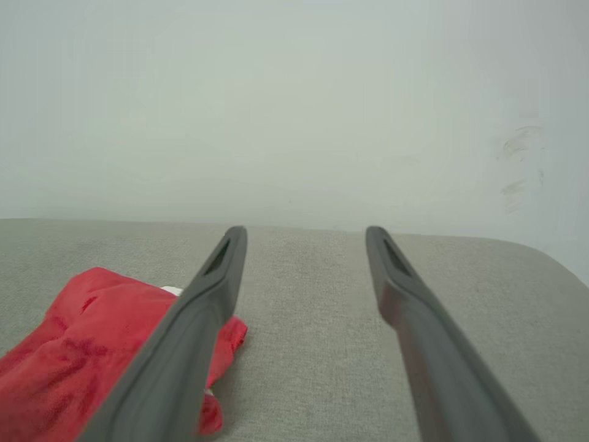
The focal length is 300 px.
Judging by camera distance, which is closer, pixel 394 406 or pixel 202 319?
pixel 202 319

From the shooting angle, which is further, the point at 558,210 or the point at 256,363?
the point at 558,210

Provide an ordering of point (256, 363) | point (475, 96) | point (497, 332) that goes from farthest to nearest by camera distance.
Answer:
point (475, 96)
point (497, 332)
point (256, 363)

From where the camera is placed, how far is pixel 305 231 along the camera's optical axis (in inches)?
19.61

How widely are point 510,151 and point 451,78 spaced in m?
0.188

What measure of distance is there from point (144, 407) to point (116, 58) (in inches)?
27.47

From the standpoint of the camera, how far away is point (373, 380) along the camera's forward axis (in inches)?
9.95

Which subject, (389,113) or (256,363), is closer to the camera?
(256,363)

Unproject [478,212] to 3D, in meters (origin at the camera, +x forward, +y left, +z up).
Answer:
(0.621, -0.391, 0.018)

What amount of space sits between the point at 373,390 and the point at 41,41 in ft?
2.691

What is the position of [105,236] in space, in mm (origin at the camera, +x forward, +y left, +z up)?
(480, 301, -25)

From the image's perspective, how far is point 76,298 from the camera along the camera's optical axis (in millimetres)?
235

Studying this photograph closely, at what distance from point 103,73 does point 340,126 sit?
1.575ft

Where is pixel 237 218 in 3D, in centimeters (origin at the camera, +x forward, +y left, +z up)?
(69.8, 13.3, 0.7)

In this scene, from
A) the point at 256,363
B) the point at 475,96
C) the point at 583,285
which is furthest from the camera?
the point at 475,96

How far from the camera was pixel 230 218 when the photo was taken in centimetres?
69.9

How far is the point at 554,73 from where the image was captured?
19.22 inches

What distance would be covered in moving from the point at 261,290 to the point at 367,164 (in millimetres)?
371

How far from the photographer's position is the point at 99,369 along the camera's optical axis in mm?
188

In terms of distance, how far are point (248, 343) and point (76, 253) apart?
31.7 cm

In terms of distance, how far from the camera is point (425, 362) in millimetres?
63

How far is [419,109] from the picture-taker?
544 mm

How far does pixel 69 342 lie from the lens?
191 millimetres
